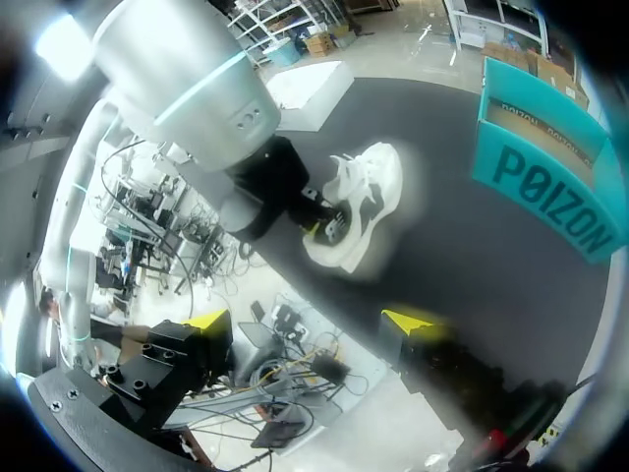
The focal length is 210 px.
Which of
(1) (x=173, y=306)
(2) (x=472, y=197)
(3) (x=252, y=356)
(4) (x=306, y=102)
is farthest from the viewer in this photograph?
(1) (x=173, y=306)

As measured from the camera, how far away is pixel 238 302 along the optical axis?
62.12 inches

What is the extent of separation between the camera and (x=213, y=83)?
0.328ft

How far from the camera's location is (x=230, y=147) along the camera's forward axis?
145 mm

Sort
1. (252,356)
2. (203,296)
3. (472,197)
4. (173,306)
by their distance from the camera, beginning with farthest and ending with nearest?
1. (173,306)
2. (203,296)
3. (252,356)
4. (472,197)

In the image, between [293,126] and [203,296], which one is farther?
[203,296]

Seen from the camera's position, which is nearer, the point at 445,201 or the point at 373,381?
the point at 445,201

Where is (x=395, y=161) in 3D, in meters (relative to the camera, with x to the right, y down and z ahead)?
(0.174, -0.152, 0.365)

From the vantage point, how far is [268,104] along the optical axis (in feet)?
0.47

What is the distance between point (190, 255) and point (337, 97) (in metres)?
1.92

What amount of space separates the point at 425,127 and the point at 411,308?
41.5cm

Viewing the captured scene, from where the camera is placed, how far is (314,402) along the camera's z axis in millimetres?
778

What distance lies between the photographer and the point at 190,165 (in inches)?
44.55

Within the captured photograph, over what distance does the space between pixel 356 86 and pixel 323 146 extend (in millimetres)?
297

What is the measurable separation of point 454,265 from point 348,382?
90.1 centimetres

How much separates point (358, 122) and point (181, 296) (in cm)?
253.6

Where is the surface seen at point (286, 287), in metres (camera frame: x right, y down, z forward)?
(-0.129, 0.301, 1.251)

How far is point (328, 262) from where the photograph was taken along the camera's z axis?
0.35 m

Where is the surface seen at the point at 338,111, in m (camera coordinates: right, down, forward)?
(0.098, -0.399, 0.560)

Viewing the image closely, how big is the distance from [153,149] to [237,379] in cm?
428.6

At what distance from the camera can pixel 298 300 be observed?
1169 mm

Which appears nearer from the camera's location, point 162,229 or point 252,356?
point 252,356

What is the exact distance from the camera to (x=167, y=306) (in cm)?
227.8
